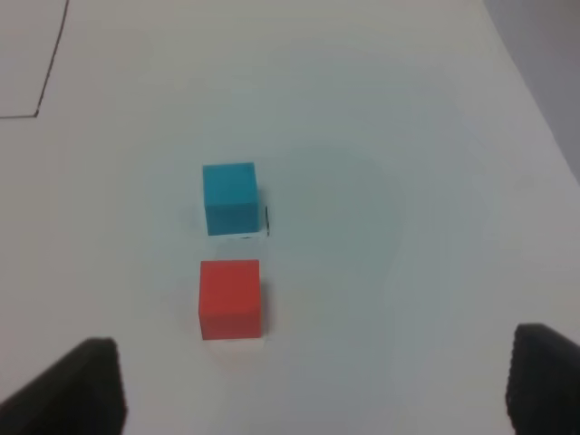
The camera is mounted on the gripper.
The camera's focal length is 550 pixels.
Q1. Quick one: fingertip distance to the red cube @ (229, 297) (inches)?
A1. 9.1 inches.

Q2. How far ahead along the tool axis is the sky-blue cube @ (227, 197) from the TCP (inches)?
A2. 11.0 inches.

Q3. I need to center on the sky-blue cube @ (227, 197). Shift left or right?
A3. Left.

